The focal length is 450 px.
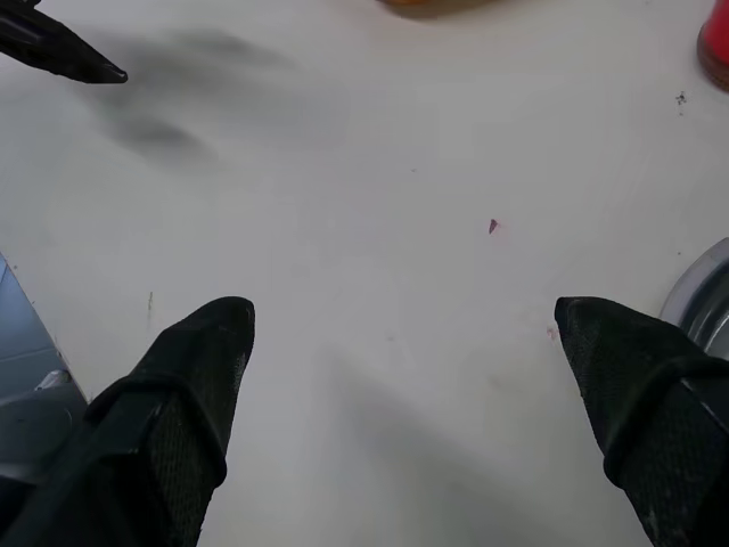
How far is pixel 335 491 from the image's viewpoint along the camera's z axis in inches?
5.49

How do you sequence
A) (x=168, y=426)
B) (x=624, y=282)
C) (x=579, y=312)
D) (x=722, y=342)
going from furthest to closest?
(x=624, y=282)
(x=722, y=342)
(x=579, y=312)
(x=168, y=426)

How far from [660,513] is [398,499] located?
8.3cm

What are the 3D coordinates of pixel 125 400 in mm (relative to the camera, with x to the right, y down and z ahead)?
(-33, 18, 63)

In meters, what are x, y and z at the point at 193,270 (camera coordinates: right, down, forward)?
(-0.077, -0.002, 0.206)

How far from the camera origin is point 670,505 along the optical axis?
0.06m

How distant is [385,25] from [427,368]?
0.21 meters

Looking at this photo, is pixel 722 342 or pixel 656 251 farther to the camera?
pixel 656 251

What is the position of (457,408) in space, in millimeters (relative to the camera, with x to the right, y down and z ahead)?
(33, 45, 149)

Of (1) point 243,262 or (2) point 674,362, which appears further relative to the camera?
(1) point 243,262

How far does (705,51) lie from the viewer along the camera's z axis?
190mm

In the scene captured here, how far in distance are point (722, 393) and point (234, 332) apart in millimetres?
79

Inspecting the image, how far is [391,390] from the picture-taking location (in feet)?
0.52

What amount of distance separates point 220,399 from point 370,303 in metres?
0.11

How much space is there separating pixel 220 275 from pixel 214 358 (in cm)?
13.0

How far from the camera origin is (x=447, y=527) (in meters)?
0.12

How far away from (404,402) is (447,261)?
0.06 m

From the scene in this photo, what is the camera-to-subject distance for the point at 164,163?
0.25 metres

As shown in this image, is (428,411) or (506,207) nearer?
(428,411)

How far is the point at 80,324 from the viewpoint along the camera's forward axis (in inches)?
8.17

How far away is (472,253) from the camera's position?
7.08 inches

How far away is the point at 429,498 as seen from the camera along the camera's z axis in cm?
13.2

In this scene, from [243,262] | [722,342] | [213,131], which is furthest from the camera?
[213,131]
